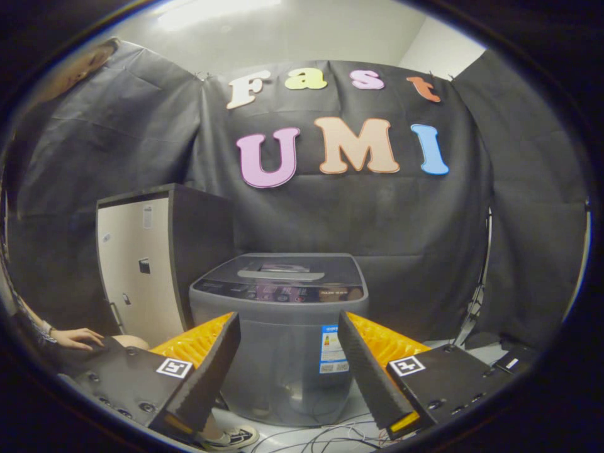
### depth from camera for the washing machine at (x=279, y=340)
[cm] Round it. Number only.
33

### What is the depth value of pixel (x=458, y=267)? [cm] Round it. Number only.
73

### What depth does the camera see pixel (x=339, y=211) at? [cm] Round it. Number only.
82

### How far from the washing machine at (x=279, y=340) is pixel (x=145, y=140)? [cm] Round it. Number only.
99

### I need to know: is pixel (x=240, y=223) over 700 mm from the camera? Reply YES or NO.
YES

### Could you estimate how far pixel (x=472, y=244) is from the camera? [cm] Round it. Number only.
72

